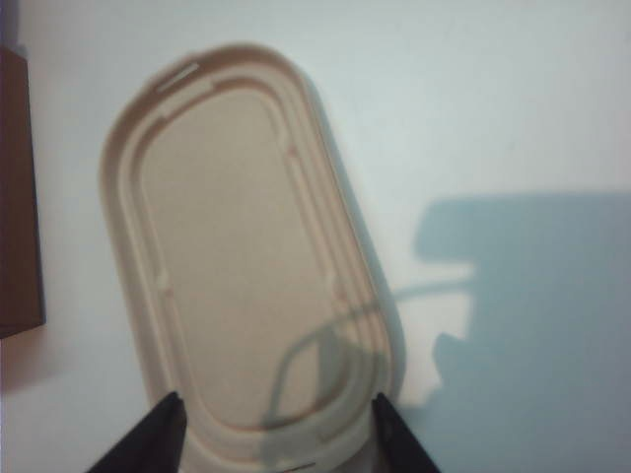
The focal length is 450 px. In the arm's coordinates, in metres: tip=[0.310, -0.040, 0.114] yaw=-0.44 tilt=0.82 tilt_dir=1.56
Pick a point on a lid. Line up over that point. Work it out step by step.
Lid: pixel (246, 246)
Spot straight below the gripper: (387, 371)
Offset right in the image ≈ -0.069 m
Offset up in the image ≈ 0.050 m
Image right, in the arm's axes = (cos(yaw), sin(yaw)) = (cos(-0.44), sin(-0.44)) = (0.905, -0.426)
Image up, in the arm's axes = (-sin(yaw), cos(yaw)) = (0.426, 0.905)
Move = offset right · image right + offset up · image up = -0.069 · (0.905, -0.426) + 0.050 · (0.426, 0.905) = (-0.041, 0.075) m
Target = tip + move = (0.310, -0.040) + (-0.041, 0.075) = (0.269, 0.035) m
Length of the move = √((-0.041)² + 0.075²) = 0.085 m
Lined up before the move (within 0.02 m)? 0.085 ≥ 0.02, so no
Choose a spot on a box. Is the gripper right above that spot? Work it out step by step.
Box: pixel (15, 197)
Spot straight below the gripper: (387, 371)
Offset right in the image ≈ -0.227 m
Offset up in the image ≈ 0.086 m
Image right, in the arm's axes = (cos(yaw), sin(yaw)) = (cos(-0.44), sin(-0.44)) = (0.905, -0.426)
Image up, in the arm's axes = (-sin(yaw), cos(yaw)) = (0.426, 0.905)
Move = offset right · image right + offset up · image up = -0.227 · (0.905, -0.426) + 0.086 · (0.426, 0.905) = (-0.169, 0.175) m
Target = tip + move = (0.310, -0.040) + (-0.169, 0.175) = (0.141, 0.135) m
Length of the move = √((-0.169)² + 0.175²) = 0.243 m
Lined up (within 0.02 m)? 0.243 ≥ 0.02, so no
